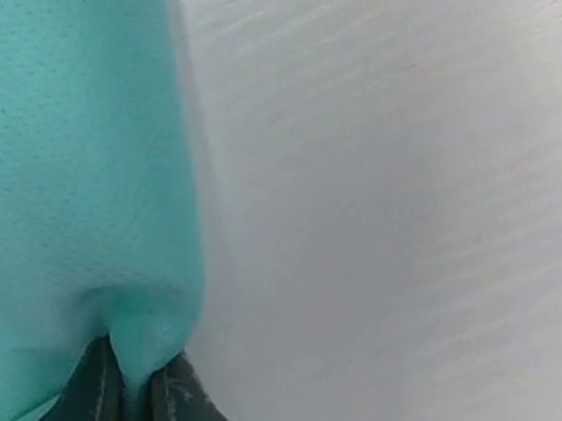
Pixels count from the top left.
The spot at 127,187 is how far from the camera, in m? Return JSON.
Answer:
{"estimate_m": 0.146}
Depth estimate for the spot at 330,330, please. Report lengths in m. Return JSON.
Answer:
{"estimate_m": 0.152}
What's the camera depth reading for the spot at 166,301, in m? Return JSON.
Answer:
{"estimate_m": 0.149}
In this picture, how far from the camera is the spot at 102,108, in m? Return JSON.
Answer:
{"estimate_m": 0.143}
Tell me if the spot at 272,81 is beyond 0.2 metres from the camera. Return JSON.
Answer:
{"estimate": false}
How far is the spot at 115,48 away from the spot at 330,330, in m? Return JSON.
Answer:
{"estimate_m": 0.064}
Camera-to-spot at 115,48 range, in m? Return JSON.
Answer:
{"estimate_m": 0.143}
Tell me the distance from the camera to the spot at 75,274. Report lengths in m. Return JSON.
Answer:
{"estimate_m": 0.147}
